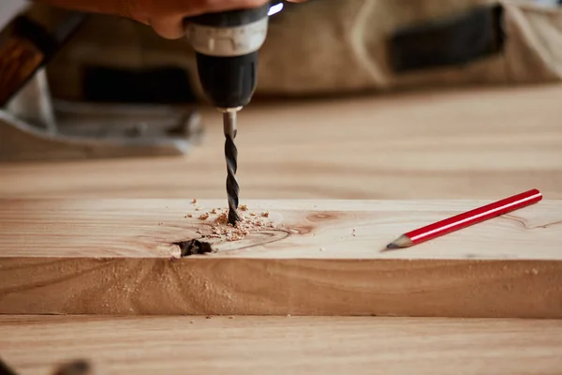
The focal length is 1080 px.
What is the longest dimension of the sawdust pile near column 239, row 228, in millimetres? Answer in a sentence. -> The actual length of the sawdust pile near column 239, row 228 is close to 55 mm.
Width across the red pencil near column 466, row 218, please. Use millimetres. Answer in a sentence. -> From the image, the width of the red pencil near column 466, row 218 is estimated at 9 mm.
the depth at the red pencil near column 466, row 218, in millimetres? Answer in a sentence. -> The red pencil near column 466, row 218 sits 768 mm from the camera.
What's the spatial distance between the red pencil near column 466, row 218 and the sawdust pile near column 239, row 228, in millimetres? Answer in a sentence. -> The real-world distance between the red pencil near column 466, row 218 and the sawdust pile near column 239, row 228 is approximately 163 mm.
